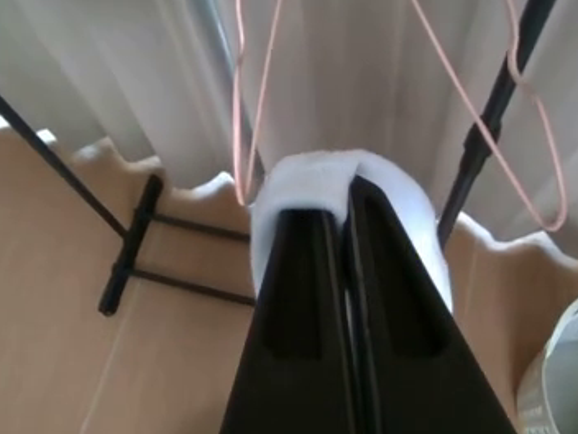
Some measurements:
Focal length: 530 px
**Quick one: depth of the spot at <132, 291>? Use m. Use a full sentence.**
The spot at <132, 291> is at a depth of 1.422 metres.

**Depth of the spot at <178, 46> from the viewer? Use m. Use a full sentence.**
The camera is separated from the spot at <178, 46> by 0.994 metres.

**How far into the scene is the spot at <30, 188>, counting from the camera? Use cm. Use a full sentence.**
The spot at <30, 188> is at a depth of 158.3 centimetres.

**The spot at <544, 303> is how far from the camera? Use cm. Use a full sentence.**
In this image, the depth of the spot at <544, 303> is roughly 130.7 centimetres.

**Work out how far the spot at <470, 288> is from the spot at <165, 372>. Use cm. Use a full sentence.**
The estimated distance from the spot at <165, 372> to the spot at <470, 288> is 79.1 centimetres.

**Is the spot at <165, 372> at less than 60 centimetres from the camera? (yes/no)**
no

